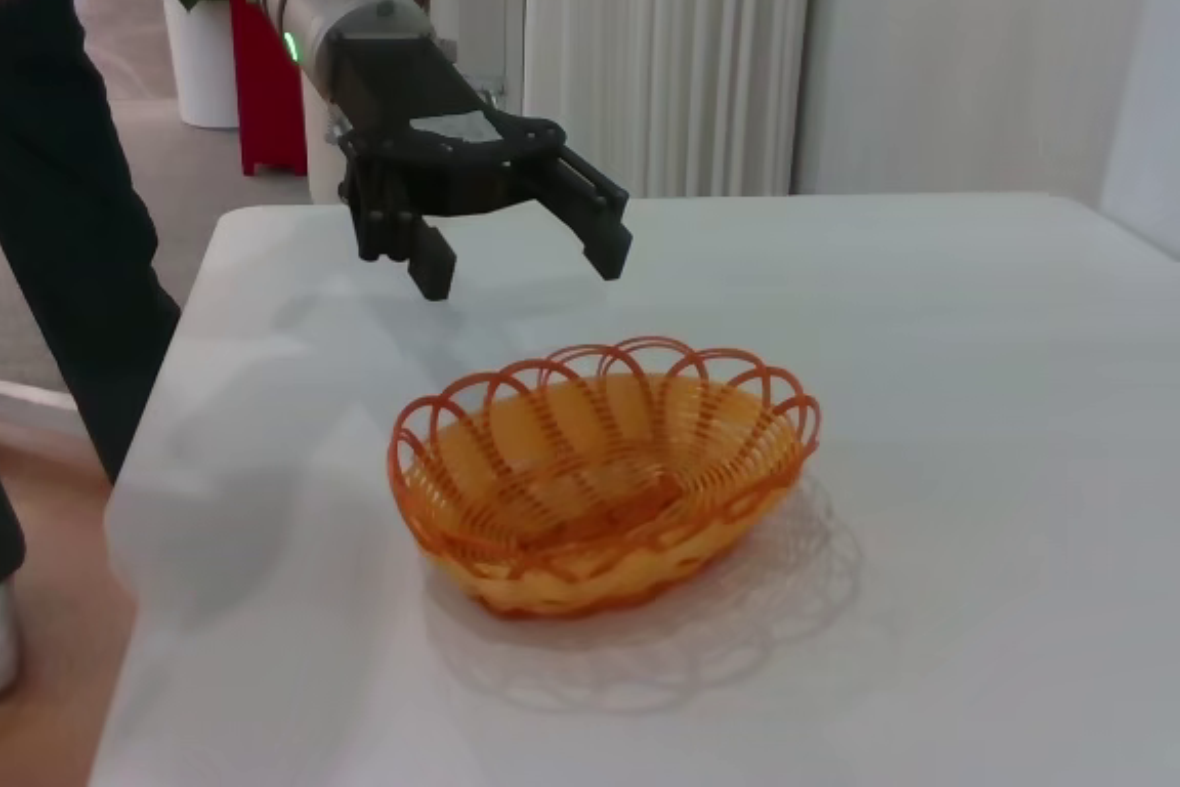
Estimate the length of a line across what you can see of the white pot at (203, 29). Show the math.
Physical span ≈ 34.3 cm
Edge pixels: (197, 4), (206, 125)
Apparent span = √((206 − 197)² + (125 − 4)²) = 121 px
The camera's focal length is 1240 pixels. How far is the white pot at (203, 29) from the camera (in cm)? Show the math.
Distance = focal length × physical span ÷ apparent span = 1240 × 34.3 ÷ 121 = 351.5 cm
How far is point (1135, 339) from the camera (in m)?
0.644
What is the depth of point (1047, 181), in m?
1.169
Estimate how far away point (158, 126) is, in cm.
369.2
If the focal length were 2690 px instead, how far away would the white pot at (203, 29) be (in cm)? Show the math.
Distance = focal length × physical span ÷ apparent span = 2690 × 34.3 ÷ 121 = 762.5 cm
